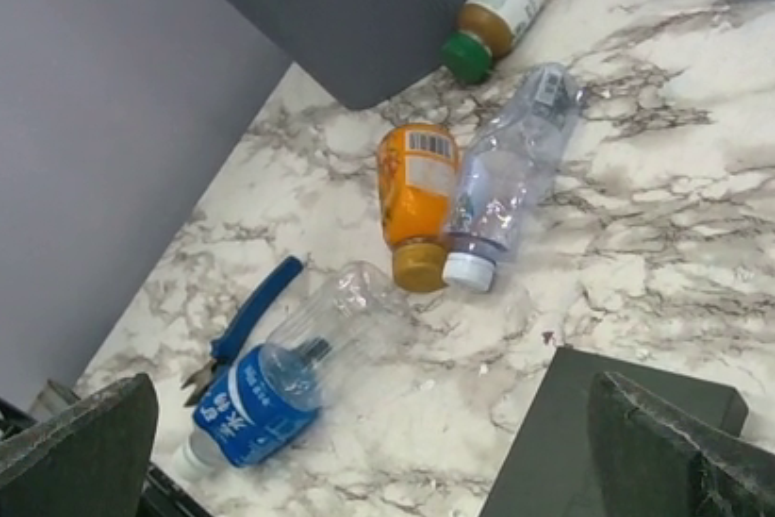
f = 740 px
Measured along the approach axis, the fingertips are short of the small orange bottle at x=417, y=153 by 33.4 cm.
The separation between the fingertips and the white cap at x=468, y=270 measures 33.4 cm.
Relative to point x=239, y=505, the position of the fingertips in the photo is higher.
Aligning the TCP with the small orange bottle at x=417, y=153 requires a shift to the right.
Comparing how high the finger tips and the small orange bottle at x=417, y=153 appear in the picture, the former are lower.
